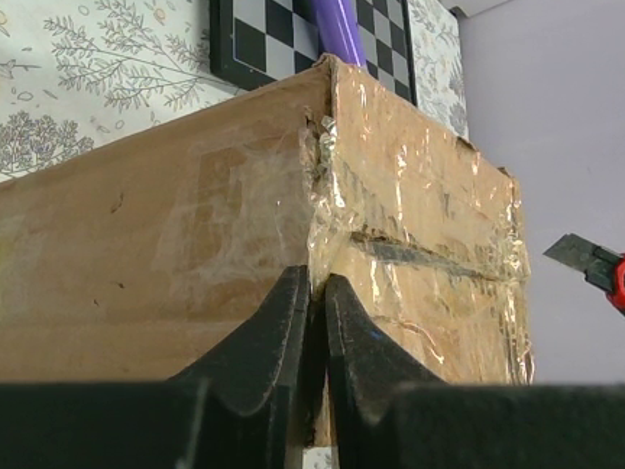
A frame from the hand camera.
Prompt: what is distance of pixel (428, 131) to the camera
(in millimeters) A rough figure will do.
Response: About 204 mm.

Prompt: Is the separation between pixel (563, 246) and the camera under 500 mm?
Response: Yes

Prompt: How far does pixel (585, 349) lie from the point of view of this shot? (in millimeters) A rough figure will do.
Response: 755 mm.

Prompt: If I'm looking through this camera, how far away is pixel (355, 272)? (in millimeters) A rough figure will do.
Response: 156 mm or so.

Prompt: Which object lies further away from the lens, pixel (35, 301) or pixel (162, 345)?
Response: The more distant is pixel (35, 301).

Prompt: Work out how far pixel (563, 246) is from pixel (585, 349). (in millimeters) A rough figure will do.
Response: Best guess: 557 mm.

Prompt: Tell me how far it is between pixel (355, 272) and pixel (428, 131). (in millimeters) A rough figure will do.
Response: It's about 74 mm.

